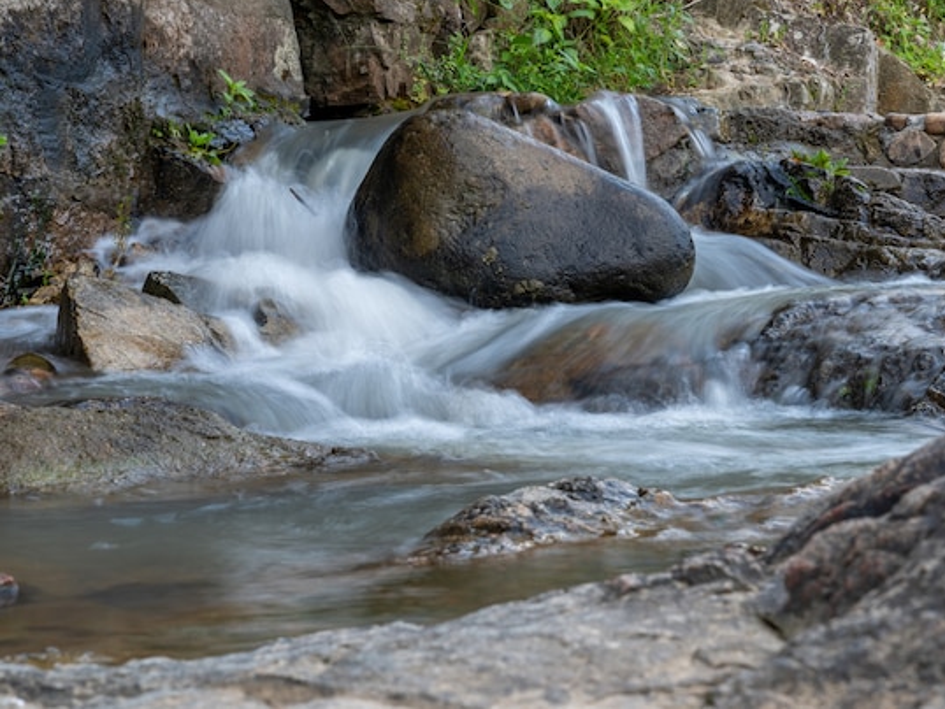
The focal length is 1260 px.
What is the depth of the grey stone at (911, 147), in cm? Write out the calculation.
Opposite edges: (886, 147), (936, 147)
Actual span ≈ 38.3 cm
Apparent span = 936 − 886 = 50 px
Depth = focal length × actual span ÷ apparent span = 1260 × 38.3 ÷ 50 = 965.2 cm
